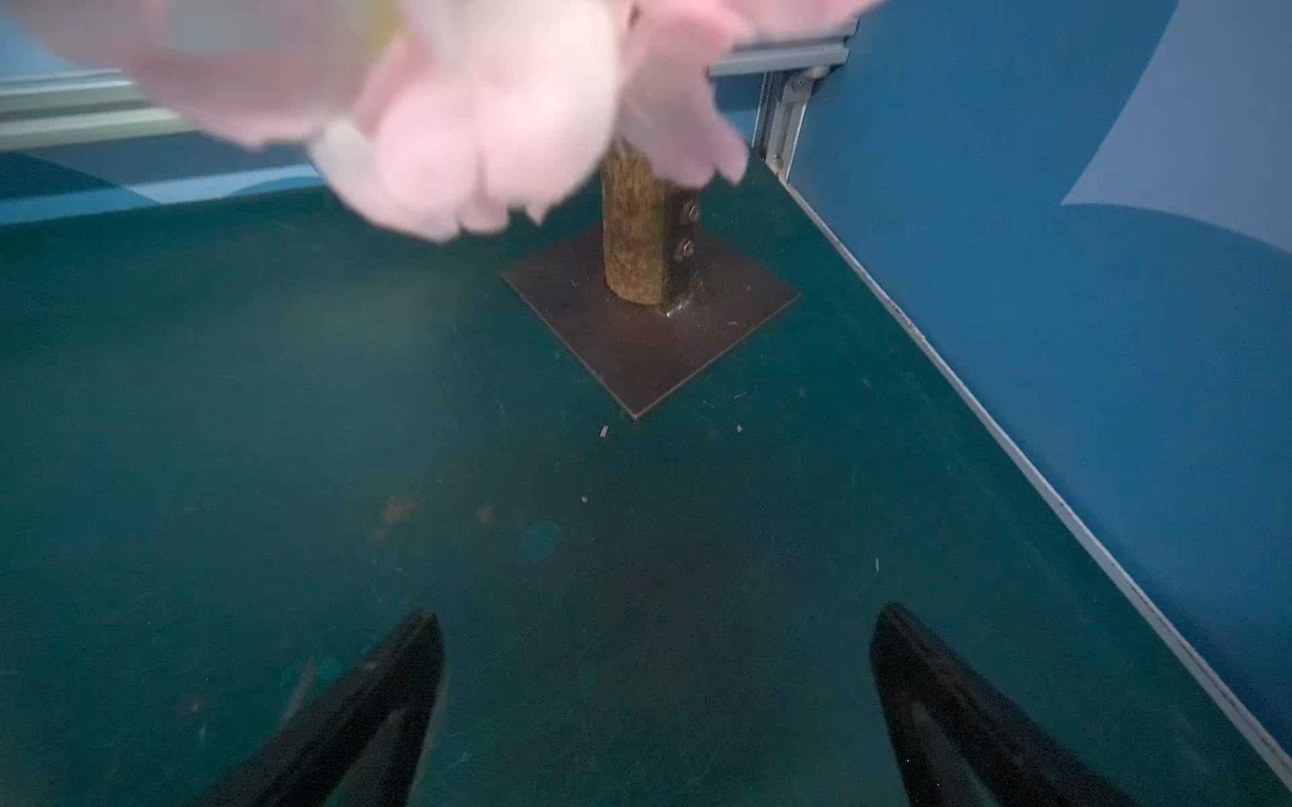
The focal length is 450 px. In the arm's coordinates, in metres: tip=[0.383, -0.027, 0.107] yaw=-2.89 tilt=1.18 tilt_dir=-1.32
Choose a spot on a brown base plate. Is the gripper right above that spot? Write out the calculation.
Brown base plate: pixel (651, 350)
Where the gripper would land: (652, 723)
Gap right in the picture ≈ 0.000 m
Gap up in the picture ≈ 0.176 m
Picture right, in the arm's axes = (cos(yaw), sin(yaw)) = (cos(-2.89), sin(-2.89)) = (-0.969, -0.249)
Picture up, in the arm's axes = (-sin(yaw), cos(yaw)) = (0.249, -0.969)
Move = gap right · picture right + gap up · picture up = 0.000 · (-0.969, -0.249) + 0.176 · (0.249, -0.969) = (0.044, -0.171) m
Target = tip + move = (0.383, -0.027) + (0.044, -0.171) = (0.427, -0.198) m
Distance to move = √(0.044² + (-0.171)²) = 0.177 m
Lined up (within 0.02 m)? 0.177 ≥ 0.02, so no
